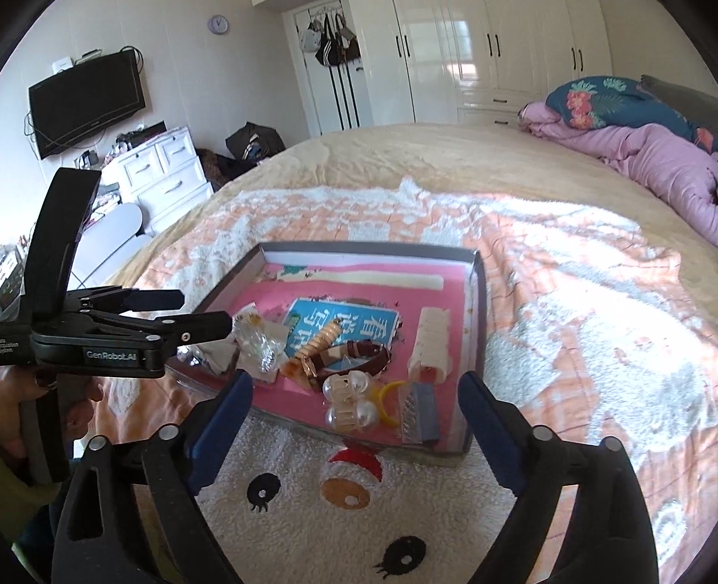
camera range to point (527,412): 7.1 in
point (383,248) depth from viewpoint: 13.4 in
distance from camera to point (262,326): 9.9 in
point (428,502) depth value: 5.9 in
